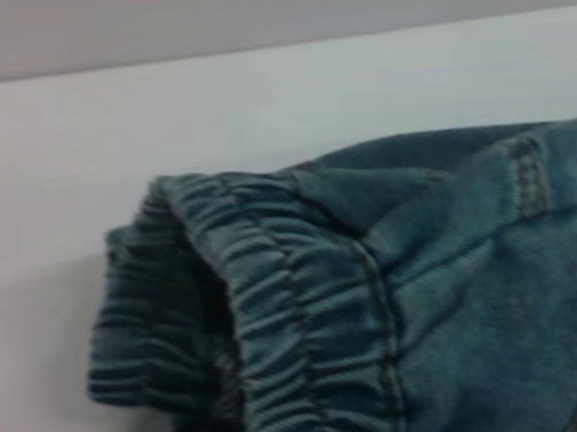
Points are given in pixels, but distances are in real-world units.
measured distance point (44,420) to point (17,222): 97 millimeters
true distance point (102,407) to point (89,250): 75 millimeters
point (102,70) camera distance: 384 millimeters
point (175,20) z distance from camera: 370 millimeters
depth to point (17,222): 317 millimeters
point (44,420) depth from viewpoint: 260 millimeters
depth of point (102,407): 264 millimeters
